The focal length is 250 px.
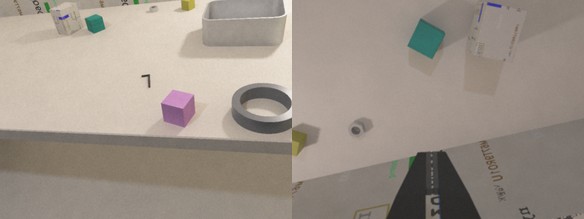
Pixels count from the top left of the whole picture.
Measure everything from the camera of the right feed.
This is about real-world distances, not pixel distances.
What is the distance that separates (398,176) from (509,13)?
0.312 m

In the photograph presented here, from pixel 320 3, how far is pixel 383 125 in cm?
21.7

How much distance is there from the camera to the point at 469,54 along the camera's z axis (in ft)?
1.361

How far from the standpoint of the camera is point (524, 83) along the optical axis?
0.438m

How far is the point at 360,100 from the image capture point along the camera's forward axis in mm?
438

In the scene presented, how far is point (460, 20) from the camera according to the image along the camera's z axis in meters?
0.393

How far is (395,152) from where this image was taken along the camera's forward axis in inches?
19.00

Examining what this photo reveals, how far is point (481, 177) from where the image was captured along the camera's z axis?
1.274 ft

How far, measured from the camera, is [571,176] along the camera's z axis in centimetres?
34.7

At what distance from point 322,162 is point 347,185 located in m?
0.077

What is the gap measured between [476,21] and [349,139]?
30.5 cm

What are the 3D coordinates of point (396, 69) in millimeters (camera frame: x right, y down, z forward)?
(-69, -67, 419)

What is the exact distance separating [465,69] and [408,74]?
0.096m

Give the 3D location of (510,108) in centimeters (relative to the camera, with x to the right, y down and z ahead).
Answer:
(13.1, -0.1, 45.6)

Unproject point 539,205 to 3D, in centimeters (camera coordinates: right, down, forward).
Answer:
(12.8, 12.1, 31.7)

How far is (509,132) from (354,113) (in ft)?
0.944

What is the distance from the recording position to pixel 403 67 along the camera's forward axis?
1.373 ft

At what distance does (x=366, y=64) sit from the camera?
0.414 m
